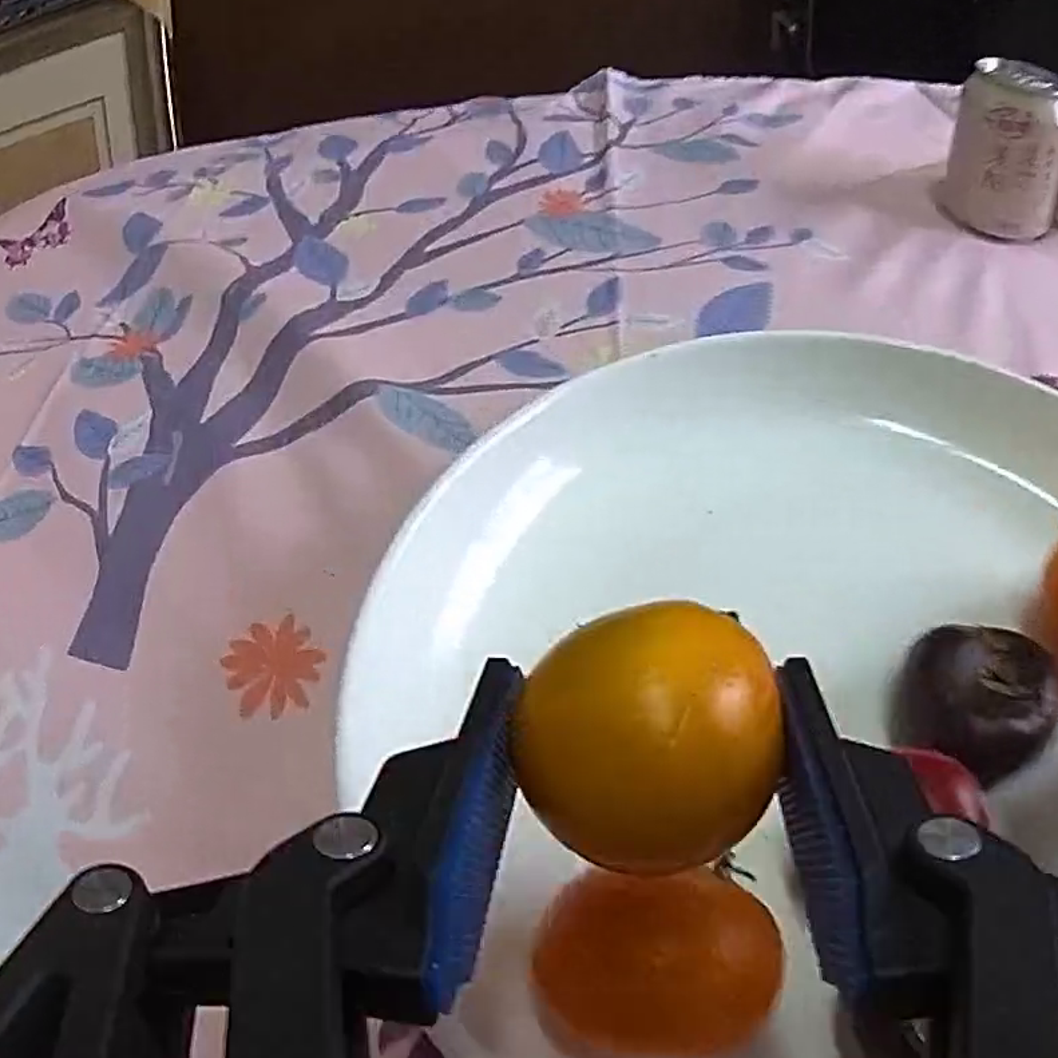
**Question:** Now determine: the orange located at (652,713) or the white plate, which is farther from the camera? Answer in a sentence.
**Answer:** That's the white plate.

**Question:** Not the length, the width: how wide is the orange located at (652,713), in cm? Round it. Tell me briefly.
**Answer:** 4 cm wide.

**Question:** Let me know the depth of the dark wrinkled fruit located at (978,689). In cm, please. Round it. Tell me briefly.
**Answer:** About 18 cm.

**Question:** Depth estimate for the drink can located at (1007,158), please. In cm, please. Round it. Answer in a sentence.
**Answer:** The depth is 37 cm.

